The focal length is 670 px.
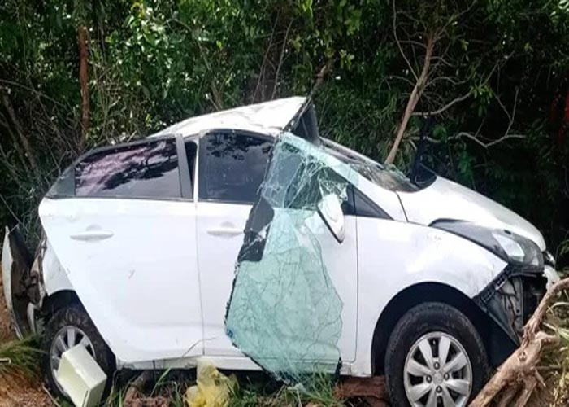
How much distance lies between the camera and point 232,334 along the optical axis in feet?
13.2

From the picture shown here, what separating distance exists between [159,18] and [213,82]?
2.73 ft

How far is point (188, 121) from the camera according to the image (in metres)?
4.89

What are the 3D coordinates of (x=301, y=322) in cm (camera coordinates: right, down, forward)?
(10, 70, 394)

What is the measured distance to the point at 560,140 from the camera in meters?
6.73

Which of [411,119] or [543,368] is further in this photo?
[411,119]

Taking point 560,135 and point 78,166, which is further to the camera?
point 560,135

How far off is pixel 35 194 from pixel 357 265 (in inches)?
167

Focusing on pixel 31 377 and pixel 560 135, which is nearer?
pixel 31 377

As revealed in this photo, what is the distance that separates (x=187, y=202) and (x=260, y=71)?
295cm

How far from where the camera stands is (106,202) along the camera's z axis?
428 centimetres

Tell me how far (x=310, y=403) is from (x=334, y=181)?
1309mm

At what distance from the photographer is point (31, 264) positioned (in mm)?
4910

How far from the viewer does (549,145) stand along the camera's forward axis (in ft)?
22.5

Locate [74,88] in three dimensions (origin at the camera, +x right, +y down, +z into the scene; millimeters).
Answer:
(-2204, -1206, 7016)

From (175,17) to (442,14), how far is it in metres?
2.50

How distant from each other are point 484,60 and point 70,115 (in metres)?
4.29

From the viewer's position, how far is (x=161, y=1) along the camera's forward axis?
241 inches

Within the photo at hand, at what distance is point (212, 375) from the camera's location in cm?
407

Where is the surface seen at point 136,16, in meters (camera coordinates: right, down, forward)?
(-1.29, -1.63, 5.85)

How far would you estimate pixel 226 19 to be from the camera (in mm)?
6227
